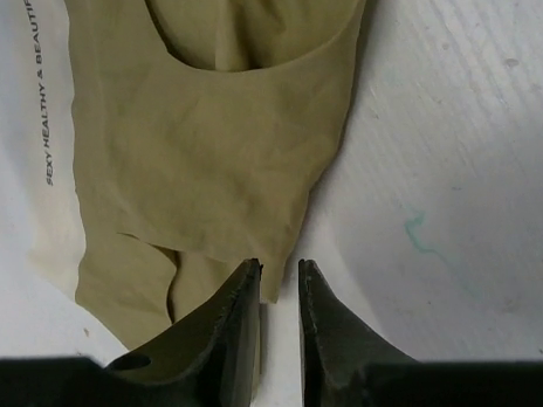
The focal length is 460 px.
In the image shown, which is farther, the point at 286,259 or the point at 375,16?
the point at 286,259

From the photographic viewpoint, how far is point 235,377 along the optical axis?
3.32 inches

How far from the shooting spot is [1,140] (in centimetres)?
33.7

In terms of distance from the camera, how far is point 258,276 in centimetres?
13.6

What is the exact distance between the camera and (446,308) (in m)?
0.155

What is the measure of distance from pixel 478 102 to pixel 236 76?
88mm

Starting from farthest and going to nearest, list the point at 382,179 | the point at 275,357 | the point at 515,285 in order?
the point at 275,357
the point at 382,179
the point at 515,285

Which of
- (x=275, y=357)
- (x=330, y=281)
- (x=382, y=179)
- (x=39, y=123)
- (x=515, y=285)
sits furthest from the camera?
(x=39, y=123)

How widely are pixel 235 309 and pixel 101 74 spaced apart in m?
0.169

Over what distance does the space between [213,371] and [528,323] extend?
115 mm

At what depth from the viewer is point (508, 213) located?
13.5cm

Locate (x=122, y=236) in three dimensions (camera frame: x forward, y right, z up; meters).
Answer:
(0.267, -0.085, -0.019)

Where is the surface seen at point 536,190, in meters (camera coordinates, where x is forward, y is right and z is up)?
(0.129, 0.078, 0.004)

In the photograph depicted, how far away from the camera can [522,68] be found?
0.124 meters

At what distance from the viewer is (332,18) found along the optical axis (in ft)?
0.502

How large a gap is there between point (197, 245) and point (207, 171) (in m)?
0.032

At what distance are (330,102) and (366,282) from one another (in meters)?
0.069

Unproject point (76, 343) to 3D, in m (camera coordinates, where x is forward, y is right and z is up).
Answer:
(0.338, -0.139, -0.100)

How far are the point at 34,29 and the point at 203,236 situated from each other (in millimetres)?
180

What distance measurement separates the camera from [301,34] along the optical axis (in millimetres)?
163

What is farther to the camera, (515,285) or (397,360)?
(515,285)

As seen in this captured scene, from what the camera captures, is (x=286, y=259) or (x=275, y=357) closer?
(x=286, y=259)

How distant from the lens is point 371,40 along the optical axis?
5.90 inches
